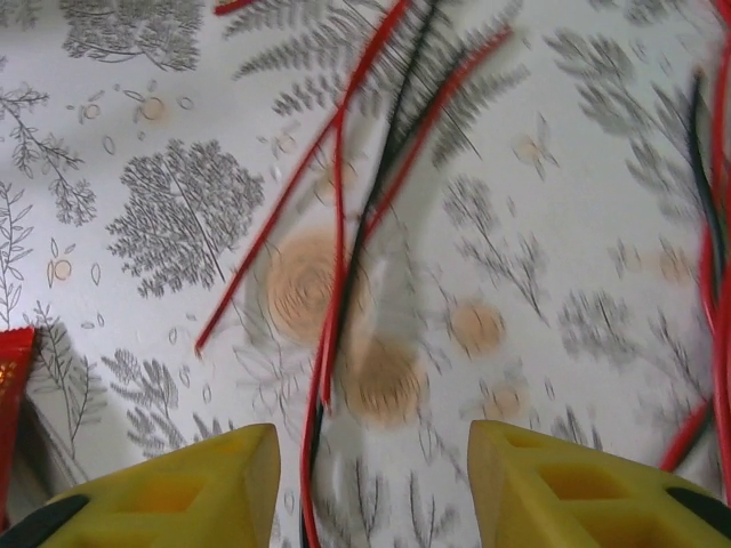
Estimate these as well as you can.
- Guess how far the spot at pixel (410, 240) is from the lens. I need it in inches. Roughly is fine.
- About 6 inches from the camera.
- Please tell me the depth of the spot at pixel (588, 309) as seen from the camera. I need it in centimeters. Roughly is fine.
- 15 centimeters from the camera.
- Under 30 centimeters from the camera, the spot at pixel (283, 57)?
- yes
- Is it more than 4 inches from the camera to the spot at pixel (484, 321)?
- yes
